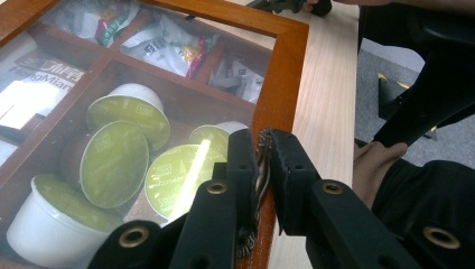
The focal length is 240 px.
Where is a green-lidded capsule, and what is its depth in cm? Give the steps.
Location: (114, 163)
Opposite edges: (83, 154), (145, 174)
Apparent size = sqrt((145 - 83)**2 + (174 - 154)**2) = 65 px
Actual size ~ 3.1 cm
Depth = focal length * actual size / apparent size = 240 * 3.1 / 65 = 11.4 cm
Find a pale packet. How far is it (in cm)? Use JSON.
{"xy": [40, 84], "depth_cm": 14.6}
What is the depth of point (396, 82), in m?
1.508
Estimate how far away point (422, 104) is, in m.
0.377
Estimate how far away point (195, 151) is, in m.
0.131
